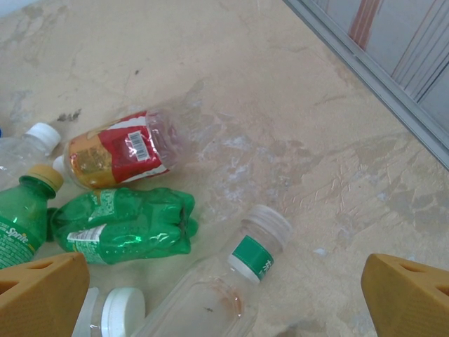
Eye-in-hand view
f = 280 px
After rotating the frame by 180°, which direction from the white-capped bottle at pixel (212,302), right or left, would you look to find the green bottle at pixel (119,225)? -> right
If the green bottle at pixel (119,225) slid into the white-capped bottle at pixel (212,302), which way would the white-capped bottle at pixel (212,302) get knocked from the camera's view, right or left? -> right
